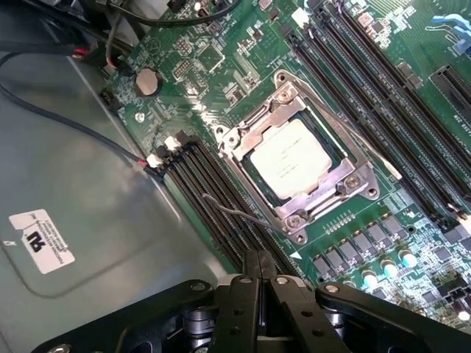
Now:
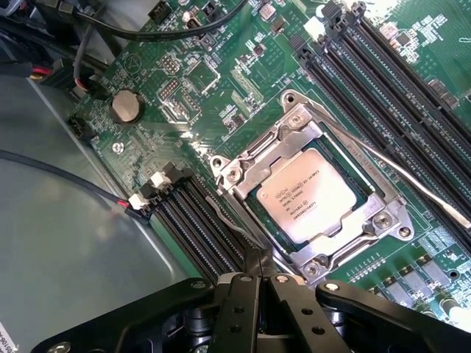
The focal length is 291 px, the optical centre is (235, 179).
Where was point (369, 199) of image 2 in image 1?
[341, 163]
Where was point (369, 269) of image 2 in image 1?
[341, 223]
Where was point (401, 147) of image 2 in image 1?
[372, 120]
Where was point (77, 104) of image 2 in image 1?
[107, 80]
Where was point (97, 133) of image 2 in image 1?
[123, 105]
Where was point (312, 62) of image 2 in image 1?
[299, 46]
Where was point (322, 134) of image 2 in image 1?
[305, 107]
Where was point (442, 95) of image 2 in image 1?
[409, 76]
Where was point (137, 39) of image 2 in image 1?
[157, 25]
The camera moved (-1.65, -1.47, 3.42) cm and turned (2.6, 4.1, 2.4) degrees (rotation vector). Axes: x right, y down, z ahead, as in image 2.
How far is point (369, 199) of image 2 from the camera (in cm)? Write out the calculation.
Same point in image 1: (341, 163)
Lens distortion: small
Without the rotation = (341, 163) rotated by (-2.6, -4.1, -2.4) degrees = (317, 173)
Disparity in x = 317 - 369 = -52 px
Pixels from centre = 317 - 235 = 82 px
Depth = (focal length * move right - pixels from centre * move ahead) / disparity = (291 * (-1.65) - 82 * 3.42) / (-52) = (-480.15 - 280.44) / (-52) = -760.59 / (-52) = 14.6 cm
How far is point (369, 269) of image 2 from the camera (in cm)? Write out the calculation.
Same point in image 1: (341, 223)
Lens distortion: small
Without the rotation = (341, 223) rotated by (-2.6, -4.1, -2.4) degrees = (321, 231)
Disparity in x = 321 - 369 = -48 px
Pixels from centre = 321 - 235 = 86 px
Depth = (focal length * move right - pixels from centre * move ahead) / disparity = (291 * (-1.65) - 86 * 3.42) / (-48) = (-480.15 - 294.12) / (-48) = -774.27 / (-48) = 16.1 cm
